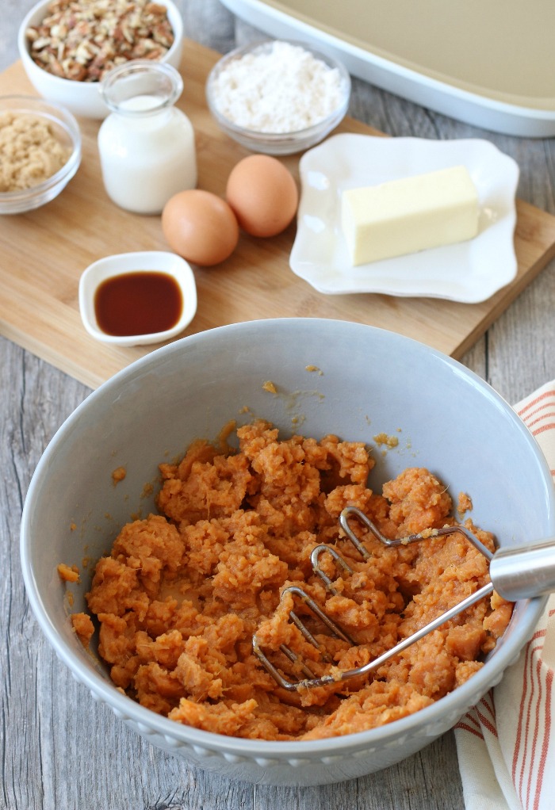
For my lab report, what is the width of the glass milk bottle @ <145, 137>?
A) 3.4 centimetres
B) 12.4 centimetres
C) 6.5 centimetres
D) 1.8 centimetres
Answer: C)
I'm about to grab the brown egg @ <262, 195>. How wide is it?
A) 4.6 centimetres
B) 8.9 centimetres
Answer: A)
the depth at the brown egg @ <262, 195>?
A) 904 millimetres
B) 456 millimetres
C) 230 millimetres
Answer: A)
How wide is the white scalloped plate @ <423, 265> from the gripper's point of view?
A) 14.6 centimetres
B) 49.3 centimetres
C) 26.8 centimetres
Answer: A)
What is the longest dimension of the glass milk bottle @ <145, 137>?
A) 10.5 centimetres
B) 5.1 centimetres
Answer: A)
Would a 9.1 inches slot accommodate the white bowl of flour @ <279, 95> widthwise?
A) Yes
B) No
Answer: A)
